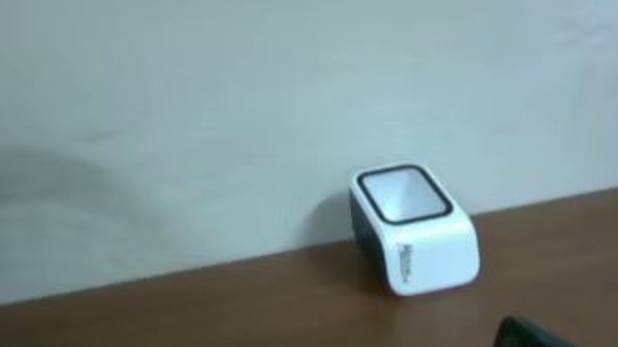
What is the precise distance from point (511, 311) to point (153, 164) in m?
0.372

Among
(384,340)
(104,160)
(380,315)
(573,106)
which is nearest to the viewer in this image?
(384,340)

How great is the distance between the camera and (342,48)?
645 mm

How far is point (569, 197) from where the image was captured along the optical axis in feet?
2.534

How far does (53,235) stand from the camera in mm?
622

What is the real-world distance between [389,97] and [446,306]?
0.233m

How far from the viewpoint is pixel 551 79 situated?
72.1 centimetres

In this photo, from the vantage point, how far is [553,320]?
21.21 inches

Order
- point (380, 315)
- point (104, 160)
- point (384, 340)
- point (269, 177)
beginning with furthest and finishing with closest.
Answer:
point (269, 177) → point (104, 160) → point (380, 315) → point (384, 340)

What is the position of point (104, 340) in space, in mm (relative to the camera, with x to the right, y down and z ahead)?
(-196, 161, 548)

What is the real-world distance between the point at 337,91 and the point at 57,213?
0.336 meters

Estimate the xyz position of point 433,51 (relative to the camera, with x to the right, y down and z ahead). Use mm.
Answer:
(132, -134, 674)

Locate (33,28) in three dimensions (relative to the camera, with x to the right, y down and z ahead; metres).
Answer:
(-0.278, -0.147, 0.555)

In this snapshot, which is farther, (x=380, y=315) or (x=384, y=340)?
(x=380, y=315)

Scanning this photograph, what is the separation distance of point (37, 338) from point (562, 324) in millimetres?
474

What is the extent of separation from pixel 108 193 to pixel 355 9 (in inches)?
13.07

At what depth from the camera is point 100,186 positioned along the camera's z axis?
62.0 centimetres

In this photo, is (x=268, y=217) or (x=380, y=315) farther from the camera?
(x=268, y=217)

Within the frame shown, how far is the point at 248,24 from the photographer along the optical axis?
2.005 ft

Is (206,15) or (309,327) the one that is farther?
(206,15)

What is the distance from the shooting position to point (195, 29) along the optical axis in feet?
1.964

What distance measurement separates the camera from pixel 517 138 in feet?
2.401

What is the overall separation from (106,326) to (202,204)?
16.7 centimetres
